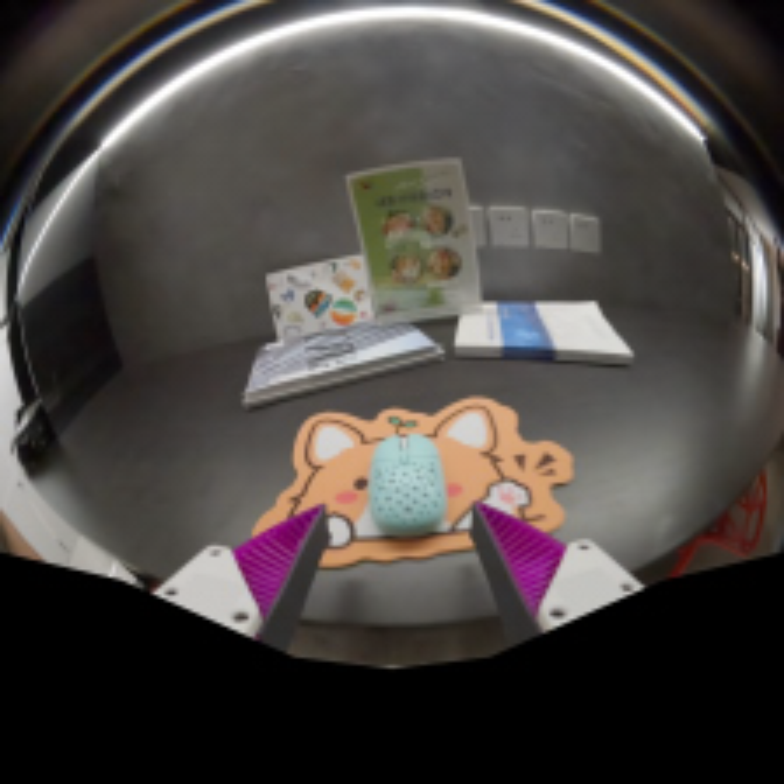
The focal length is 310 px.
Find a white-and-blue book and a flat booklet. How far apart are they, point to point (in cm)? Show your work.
White-and-blue book: pixel (544, 334), depth ≈ 44.8 cm
Flat booklet: pixel (341, 362), depth ≈ 46.4 cm
Gap in the image plane ≈ 32.8 cm
Depth gap = 46.4 - 44.8 = 1.6 cm
Straight-line distance = sqrt(gap in the image plane^2 + depth gap^2) = sqrt(32.8^2 + 1.6^2) = 32.8 cm
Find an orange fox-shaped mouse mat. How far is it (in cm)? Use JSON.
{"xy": [337, 481], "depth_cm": 26.4}
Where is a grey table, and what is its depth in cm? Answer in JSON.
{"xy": [183, 428], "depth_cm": 37.6}
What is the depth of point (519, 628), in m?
0.065
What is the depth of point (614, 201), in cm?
47.7
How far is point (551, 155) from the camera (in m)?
0.450
